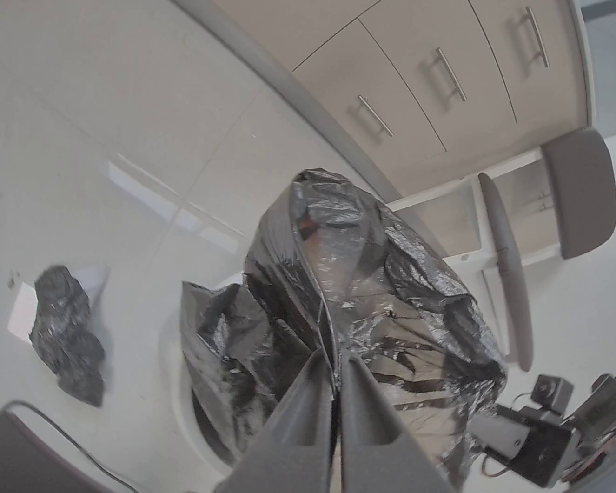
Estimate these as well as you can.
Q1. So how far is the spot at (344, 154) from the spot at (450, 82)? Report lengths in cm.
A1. ~43.3 centimeters

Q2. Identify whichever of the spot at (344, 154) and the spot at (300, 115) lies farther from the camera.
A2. The spot at (344, 154), by depth.

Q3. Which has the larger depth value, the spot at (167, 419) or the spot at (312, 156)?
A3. The spot at (312, 156), it's more distant.

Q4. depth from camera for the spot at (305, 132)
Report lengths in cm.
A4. It's 70.1 centimeters away.

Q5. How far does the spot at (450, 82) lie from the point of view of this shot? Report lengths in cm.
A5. 43.6 centimeters, roughly.

